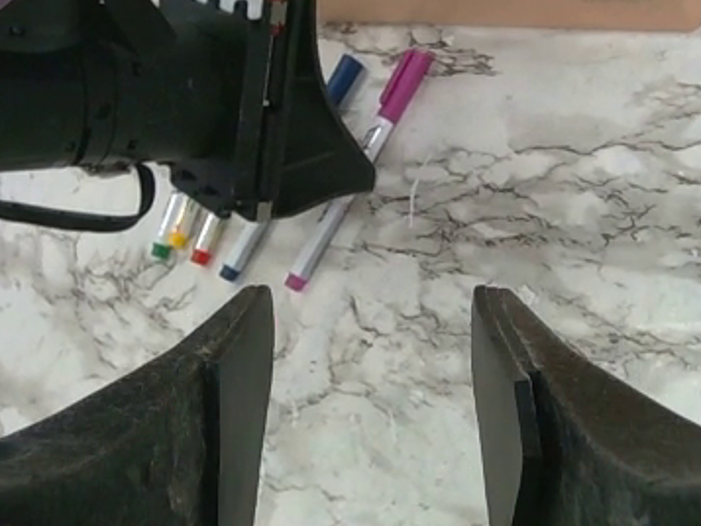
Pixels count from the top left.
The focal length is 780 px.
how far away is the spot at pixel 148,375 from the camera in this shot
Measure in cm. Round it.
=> Roughly 10 cm from the viewpoint.
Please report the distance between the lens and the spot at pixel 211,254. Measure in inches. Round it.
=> Maybe 18 in.
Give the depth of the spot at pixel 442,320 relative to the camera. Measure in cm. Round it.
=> 36 cm from the camera.
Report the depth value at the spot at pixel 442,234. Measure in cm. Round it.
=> 37 cm or so.
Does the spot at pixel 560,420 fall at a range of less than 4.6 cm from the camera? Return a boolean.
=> False
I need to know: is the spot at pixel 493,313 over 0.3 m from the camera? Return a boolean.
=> False
